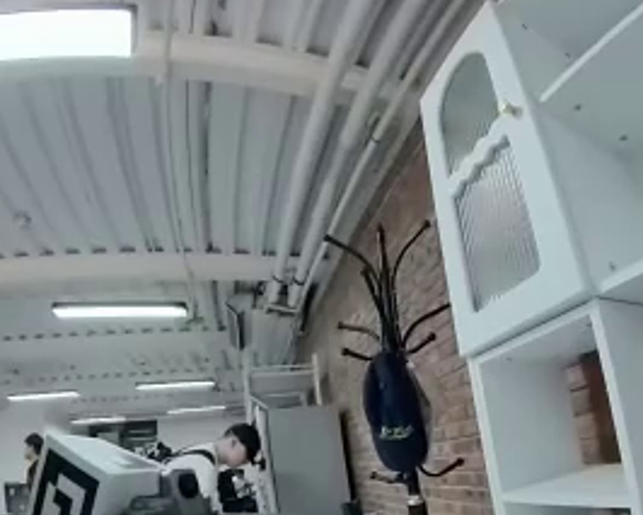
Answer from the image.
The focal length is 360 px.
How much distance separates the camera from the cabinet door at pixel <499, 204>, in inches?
It's about 21.9 in away.
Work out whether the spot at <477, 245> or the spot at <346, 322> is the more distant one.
The spot at <346, 322> is farther.
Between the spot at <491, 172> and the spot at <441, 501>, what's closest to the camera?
It's the spot at <491, 172>.
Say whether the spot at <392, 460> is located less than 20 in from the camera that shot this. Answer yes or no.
no
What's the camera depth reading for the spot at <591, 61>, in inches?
It's roughly 16.5 in from the lens.
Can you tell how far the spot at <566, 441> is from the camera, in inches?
That's 20.6 in.
